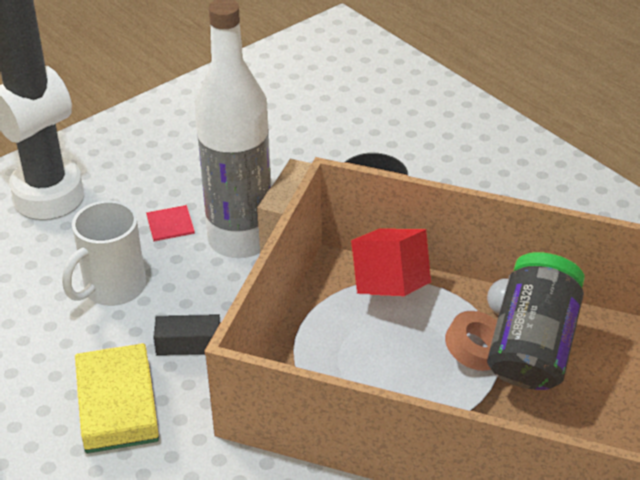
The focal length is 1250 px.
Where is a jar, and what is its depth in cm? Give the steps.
Position in the image: (537, 321)
Opposite edges: (521, 386), (554, 255)
Size in pixels = sqrt((554 - 521)^2 + (386 - 255)^2) = 135 px
Real size ≈ 13.0 cm
Depth = focal length * real size / size in pixels = 1250 * 13.0 / 135 = 120.4 cm
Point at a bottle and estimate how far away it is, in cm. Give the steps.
Position in the image: (232, 140)
Opposite edges: (197, 132), (268, 125)
Size in pixels = sqrt((268 - 197)^2 + (132 - 125)^2) = 71 px
Real size ≈ 7.4 cm
Depth = focal length * real size / size in pixels = 1250 * 7.4 / 71 = 130.3 cm
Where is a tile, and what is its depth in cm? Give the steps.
Position in the image: (170, 223)
Opposite edges: (149, 227), (190, 219)
Size in pixels = sqrt((190 - 149)^2 + (227 - 219)^2) = 42 px
Real size ≈ 4.8 cm
Depth = focal length * real size / size in pixels = 1250 * 4.8 / 42 = 142.9 cm
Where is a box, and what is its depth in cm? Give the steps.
Position in the image: (184, 333)
Opposite edges: (186, 315), (187, 354)
Size in pixels = sqrt((187 - 186)^2 + (354 - 315)^2) = 39 px
Real size ≈ 4.0 cm
Depth = focal length * real size / size in pixels = 1250 * 4.0 / 39 = 128.2 cm
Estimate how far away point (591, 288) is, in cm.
132.1
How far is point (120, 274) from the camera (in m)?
1.32
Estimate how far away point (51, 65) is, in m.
3.38
